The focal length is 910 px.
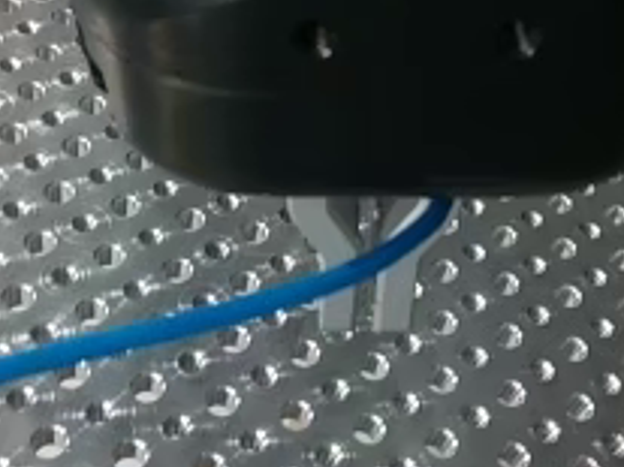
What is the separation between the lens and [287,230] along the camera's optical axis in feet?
0.931

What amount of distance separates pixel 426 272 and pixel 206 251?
2.69 inches

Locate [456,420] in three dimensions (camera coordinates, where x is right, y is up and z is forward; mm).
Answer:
(40, -52, 252)

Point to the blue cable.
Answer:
(28, 363)

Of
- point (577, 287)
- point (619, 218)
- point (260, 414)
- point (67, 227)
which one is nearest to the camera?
point (260, 414)

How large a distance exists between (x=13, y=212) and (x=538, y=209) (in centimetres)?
16.9

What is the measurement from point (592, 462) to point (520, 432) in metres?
0.021

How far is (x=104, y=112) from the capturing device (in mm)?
302

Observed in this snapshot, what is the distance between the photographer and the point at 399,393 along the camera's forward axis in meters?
0.253

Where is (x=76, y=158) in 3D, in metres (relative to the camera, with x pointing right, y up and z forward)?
(-0.074, 0.024, 0.287)

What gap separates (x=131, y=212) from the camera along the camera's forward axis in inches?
11.01

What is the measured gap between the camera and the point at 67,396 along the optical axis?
0.767 feet

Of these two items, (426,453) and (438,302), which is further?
(438,302)

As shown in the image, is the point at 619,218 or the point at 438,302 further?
the point at 619,218

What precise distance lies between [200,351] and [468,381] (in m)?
0.077

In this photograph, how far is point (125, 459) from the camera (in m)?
0.227

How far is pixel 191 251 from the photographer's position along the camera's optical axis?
0.272 meters

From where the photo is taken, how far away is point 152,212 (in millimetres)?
279
